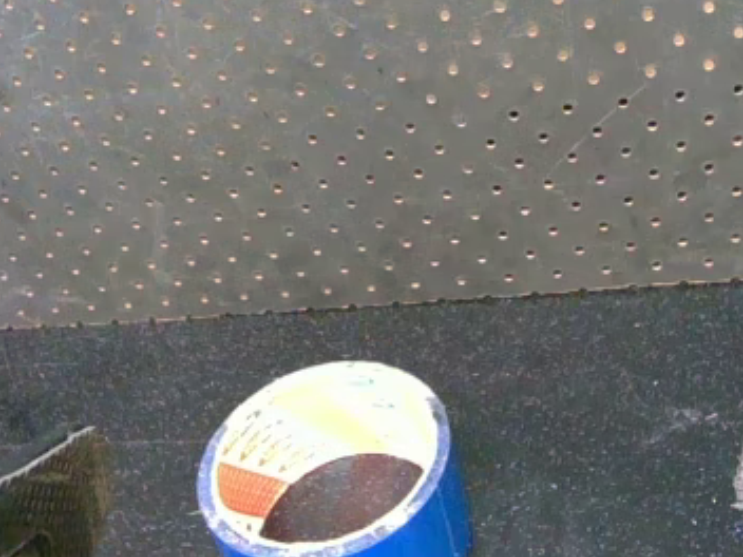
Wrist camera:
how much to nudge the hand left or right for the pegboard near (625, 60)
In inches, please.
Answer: 3.4in right
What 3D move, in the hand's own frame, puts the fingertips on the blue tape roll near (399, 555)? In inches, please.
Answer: 0.3in left; 4.7in down; 2.6in forward
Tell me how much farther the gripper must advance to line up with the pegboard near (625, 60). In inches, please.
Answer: 9.4in
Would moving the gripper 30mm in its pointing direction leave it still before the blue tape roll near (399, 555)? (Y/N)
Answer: Y
